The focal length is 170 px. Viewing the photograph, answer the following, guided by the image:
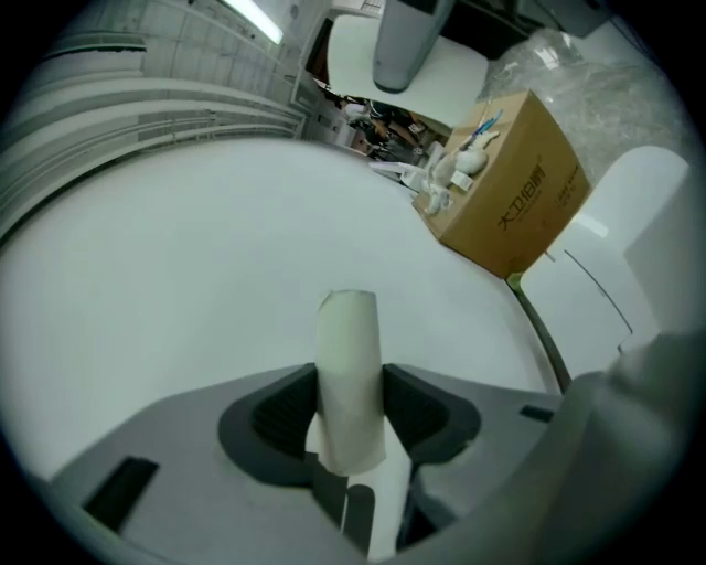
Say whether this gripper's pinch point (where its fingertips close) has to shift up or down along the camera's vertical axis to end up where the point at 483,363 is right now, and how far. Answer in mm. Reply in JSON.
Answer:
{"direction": "down", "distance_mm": 122}

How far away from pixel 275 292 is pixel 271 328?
0.193 ft

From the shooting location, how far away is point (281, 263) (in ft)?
0.927

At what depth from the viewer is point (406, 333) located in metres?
0.276

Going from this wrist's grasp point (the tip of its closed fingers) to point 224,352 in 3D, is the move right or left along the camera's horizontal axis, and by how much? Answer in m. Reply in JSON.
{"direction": "left", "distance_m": 0.159}

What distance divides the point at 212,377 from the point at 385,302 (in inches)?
11.19

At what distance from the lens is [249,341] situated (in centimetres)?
18.1

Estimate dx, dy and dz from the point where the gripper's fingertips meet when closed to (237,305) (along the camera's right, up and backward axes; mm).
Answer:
(-168, 23, -94)

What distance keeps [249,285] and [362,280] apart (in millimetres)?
200

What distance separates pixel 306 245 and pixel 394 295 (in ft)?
0.689

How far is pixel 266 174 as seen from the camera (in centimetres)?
53.8

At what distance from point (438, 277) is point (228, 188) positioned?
2.216ft

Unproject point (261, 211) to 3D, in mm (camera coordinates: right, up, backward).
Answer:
(-228, 181, -369)

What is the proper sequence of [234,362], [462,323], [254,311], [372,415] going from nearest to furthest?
[372,415]
[234,362]
[254,311]
[462,323]

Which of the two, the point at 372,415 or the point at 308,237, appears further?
the point at 308,237

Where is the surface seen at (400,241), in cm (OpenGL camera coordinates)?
(15.1, 13.3, -50.2)

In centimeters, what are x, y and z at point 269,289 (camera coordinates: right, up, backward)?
(-12.8, -1.0, -24.0)

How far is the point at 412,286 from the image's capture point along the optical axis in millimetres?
371

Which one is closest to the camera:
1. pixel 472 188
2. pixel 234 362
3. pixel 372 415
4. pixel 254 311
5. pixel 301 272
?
pixel 372 415

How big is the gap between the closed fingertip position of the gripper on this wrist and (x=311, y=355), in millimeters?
115

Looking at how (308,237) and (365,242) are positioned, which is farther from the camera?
(365,242)

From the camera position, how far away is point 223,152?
624 mm

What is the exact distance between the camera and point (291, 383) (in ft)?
0.231

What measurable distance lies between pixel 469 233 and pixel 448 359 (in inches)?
20.22

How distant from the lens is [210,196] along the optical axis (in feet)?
1.117

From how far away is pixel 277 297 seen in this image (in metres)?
0.236

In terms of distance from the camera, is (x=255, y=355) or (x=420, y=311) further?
(x=420, y=311)
